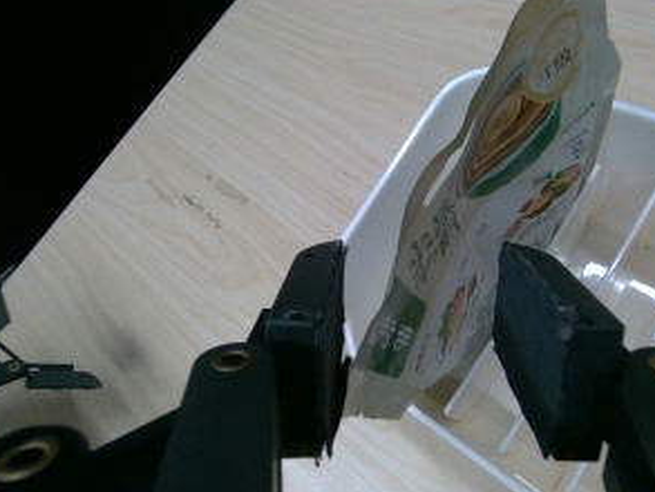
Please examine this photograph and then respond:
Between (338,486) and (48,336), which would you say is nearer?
(338,486)

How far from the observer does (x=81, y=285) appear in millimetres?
406

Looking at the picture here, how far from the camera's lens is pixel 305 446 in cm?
7.6

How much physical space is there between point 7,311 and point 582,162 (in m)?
0.46

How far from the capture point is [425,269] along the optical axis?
12.9 cm

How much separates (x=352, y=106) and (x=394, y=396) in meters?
0.26

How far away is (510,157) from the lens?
0.14 metres

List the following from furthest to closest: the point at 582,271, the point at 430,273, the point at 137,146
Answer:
the point at 137,146 > the point at 582,271 > the point at 430,273

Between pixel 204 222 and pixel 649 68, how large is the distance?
0.31 meters

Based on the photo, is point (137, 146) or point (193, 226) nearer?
point (193, 226)

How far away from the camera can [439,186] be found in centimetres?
11.6

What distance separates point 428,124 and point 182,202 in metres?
0.24

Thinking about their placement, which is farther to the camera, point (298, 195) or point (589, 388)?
point (298, 195)

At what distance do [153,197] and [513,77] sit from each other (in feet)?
1.12

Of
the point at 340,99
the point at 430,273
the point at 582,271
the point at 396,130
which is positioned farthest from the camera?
the point at 340,99

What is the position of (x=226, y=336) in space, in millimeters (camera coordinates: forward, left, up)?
(326, 65, -59)

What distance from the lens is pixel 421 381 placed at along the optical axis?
14.9 centimetres

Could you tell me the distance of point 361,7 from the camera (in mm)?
379

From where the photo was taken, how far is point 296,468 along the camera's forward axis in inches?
10.83

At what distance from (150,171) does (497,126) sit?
0.35m

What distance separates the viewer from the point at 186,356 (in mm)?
335

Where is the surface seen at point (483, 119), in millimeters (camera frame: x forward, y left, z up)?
(119, -39, 32)

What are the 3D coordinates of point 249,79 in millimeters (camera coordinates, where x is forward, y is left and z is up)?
(406, 63, 137)
